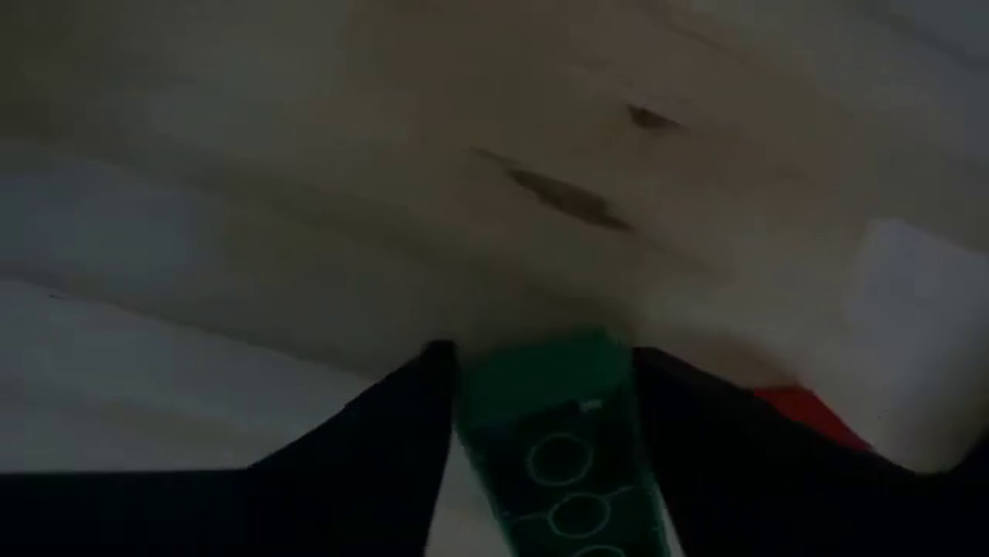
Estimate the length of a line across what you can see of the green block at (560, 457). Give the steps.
Real size: about 3.1 cm
Edges: (480, 474), (643, 440)
Apparent size = sqrt((643 - 480)^2 + (474 - 440)^2) = 167 px
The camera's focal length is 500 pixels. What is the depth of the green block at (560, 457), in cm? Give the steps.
Distance from the camera = focal length * real size / apparent size = 500 * 3.1 / 167 = 9.3 cm
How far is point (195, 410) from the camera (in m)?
0.103
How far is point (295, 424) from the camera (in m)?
0.108
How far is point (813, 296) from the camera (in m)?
0.110
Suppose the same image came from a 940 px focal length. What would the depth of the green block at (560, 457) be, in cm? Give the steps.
Distance from the camera = focal length * real size / apparent size = 940 * 3.1 / 167 = 17.4 cm
